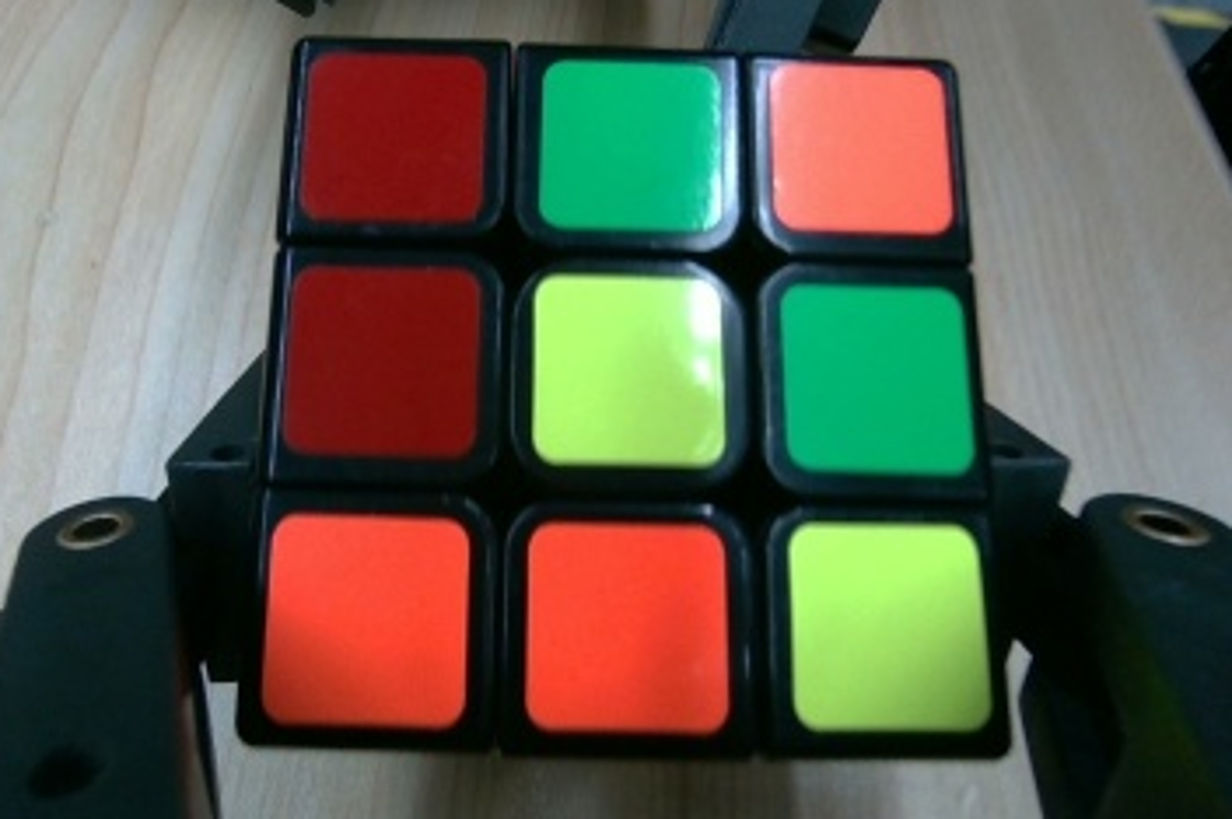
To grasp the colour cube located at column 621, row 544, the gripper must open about 5 cm.
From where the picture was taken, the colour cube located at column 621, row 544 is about 5 cm away.
